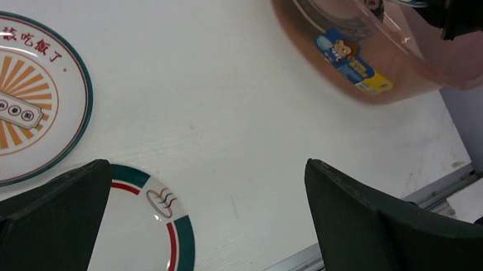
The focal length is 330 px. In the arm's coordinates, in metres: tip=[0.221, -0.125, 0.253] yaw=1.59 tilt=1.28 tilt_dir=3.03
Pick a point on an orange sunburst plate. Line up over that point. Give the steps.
Orange sunburst plate: pixel (10, 97)
Going straight down, the gripper lands at: (124, 216)
Error right in the image ~ -0.136 m
Error up in the image ~ 0.123 m
Image right, in the arm's axes = (cos(yaw), sin(yaw)) = (cos(1.59), sin(1.59)) = (-0.019, 1.000)
Image up, in the arm's axes = (-sin(yaw), cos(yaw)) = (-1.000, -0.019)
Move = error right * image right + error up * image up = -0.136 * (-0.019, 1.000) + 0.123 * (-1.000, -0.019) = (-0.120, -0.138) m
Goal = tip + move = (0.221, -0.125) + (-0.120, -0.138) = (0.101, -0.263) m
Length of the move = sqrt((-0.120)**2 + (-0.138)**2) = 0.183 m
Lined up already (within 0.02 m)? 0.183 >= 0.02, so no
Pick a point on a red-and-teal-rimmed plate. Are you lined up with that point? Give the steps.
Red-and-teal-rimmed plate: pixel (139, 247)
Going straight down, the gripper lands at: (124, 216)
Error right in the image ~ 0.020 m
Error up in the image ~ -0.032 m
Image right, in the arm's axes = (cos(yaw), sin(yaw)) = (cos(1.59), sin(1.59)) = (-0.019, 1.000)
Image up, in the arm's axes = (-sin(yaw), cos(yaw)) = (-1.000, -0.019)
Move = error right * image right + error up * image up = 0.020 * (-0.019, 1.000) + (-0.032) * (-1.000, -0.019) = (0.032, 0.021) m
Goal = tip + move = (0.221, -0.125) + (0.032, 0.021) = (0.253, -0.104) m
Length of the move = sqrt(0.032**2 + 0.021**2) = 0.038 m
Lined up (within 0.02 m)? 0.038 >= 0.02, so no
